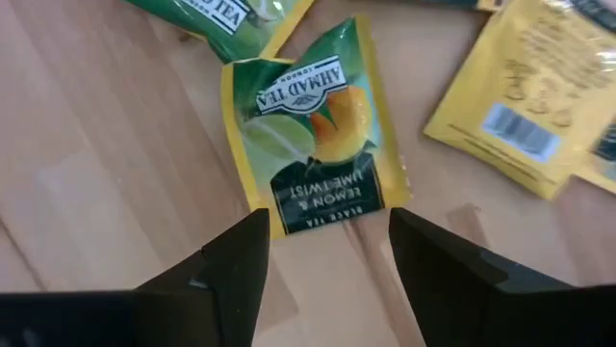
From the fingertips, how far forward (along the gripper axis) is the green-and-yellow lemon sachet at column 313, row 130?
0.8 inches
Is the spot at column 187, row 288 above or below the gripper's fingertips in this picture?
Below
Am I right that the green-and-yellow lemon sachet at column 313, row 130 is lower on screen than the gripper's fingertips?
No
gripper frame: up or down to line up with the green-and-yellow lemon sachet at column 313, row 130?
Up
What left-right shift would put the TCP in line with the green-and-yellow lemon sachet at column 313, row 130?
Left 0.3 inches
